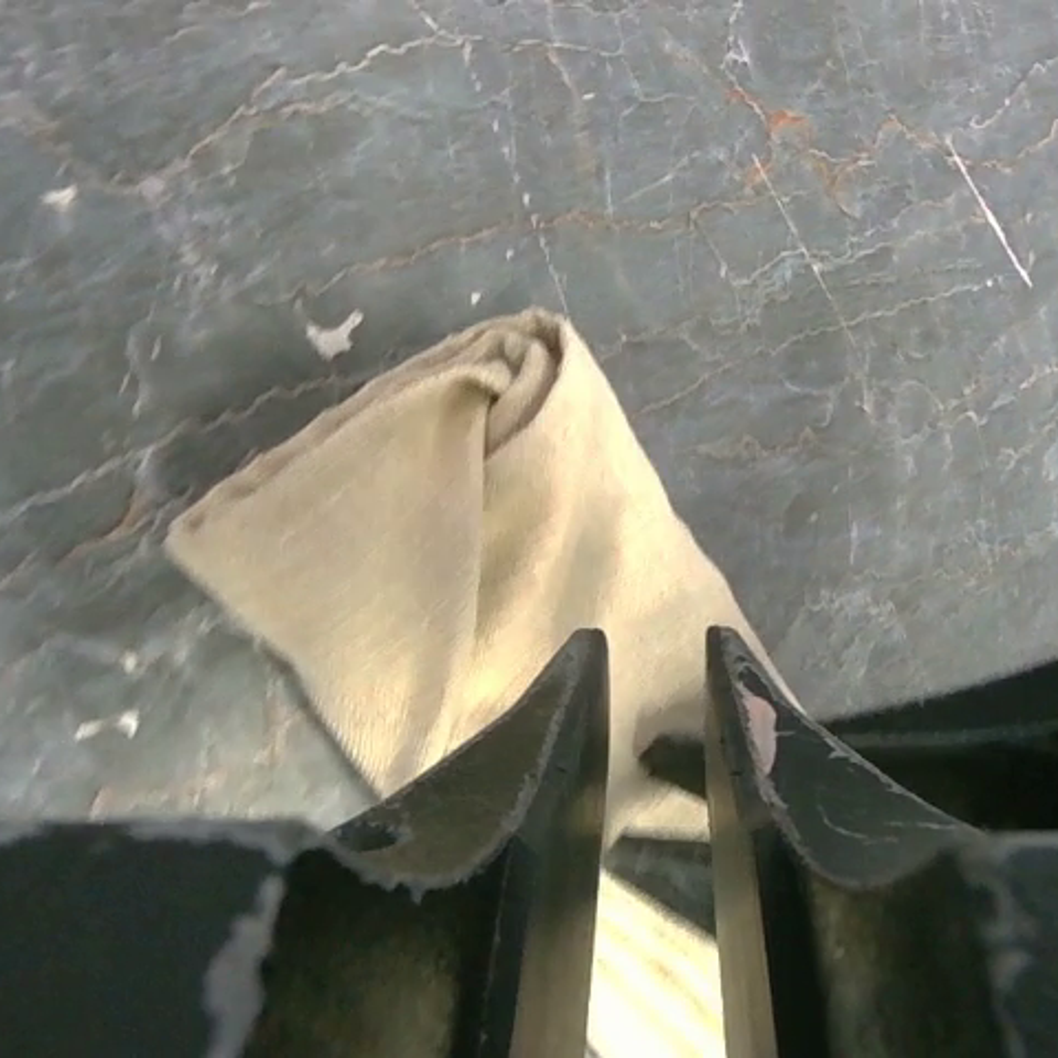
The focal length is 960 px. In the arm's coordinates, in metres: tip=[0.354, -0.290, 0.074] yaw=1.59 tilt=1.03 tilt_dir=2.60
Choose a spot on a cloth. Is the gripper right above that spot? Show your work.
Cloth: pixel (452, 530)
Spot straight below the gripper: (503, 618)
Offset right in the picture ≈ -0.012 m
Offset up in the picture ≈ 0.017 m
Picture right, in the arm's axes = (cos(yaw), sin(yaw)) = (cos(1.59), sin(1.59)) = (-0.019, 1.000)
Picture up, in the arm's axes = (-sin(yaw), cos(yaw)) = (-1.000, -0.019)
Move = offset right × picture right + offset up × picture up = -0.012 × (-0.019, 1.000) + 0.017 × (-1.000, -0.019) = (-0.017, -0.012) m
Target = tip + move = (0.354, -0.290) + (-0.017, -0.012) = (0.337, -0.302) m
Length of the move = √((-0.017)² + (-0.012)²) = 0.021 m
Lined up (within 0.02 m)? 0.021 ≥ 0.02, so no
